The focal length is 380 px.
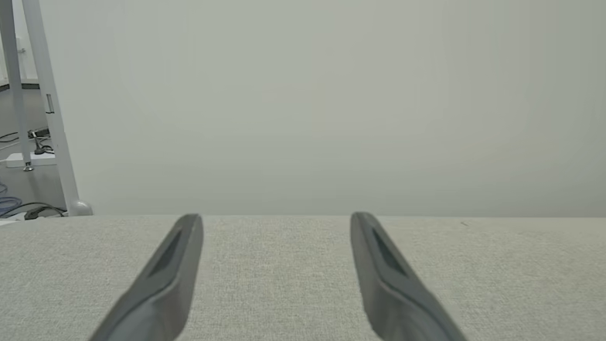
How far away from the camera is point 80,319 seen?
281 mm

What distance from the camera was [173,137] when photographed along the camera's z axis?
66.7 centimetres

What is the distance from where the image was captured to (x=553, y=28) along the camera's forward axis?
63.1 centimetres

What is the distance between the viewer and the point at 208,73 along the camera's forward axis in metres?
0.627

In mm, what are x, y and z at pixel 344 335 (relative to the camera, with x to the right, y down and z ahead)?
(33, 129, 290)

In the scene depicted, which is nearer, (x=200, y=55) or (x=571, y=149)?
(x=200, y=55)

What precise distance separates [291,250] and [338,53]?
363 mm

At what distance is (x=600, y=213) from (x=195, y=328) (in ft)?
2.705

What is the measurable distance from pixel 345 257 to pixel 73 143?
564mm

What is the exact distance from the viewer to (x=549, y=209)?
75.9 cm

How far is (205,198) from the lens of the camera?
716 millimetres

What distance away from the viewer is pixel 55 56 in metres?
0.604

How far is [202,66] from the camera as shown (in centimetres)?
62.3

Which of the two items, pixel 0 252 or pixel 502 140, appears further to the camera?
pixel 502 140

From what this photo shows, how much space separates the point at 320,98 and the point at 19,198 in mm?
1166

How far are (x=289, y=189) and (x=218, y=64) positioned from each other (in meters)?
0.255

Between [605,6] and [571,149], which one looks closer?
[605,6]

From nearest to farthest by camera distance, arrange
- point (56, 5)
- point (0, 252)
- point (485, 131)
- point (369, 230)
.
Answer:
point (369, 230), point (0, 252), point (56, 5), point (485, 131)

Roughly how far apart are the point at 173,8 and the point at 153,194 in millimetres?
336

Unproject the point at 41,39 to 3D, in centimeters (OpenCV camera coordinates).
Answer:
(-43.1, -22.0, 59.0)

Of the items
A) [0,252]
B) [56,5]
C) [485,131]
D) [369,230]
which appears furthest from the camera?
[485,131]

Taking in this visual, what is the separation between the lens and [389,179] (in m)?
0.718

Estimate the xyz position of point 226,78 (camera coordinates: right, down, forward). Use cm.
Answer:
(-12.7, -15.4, 63.3)
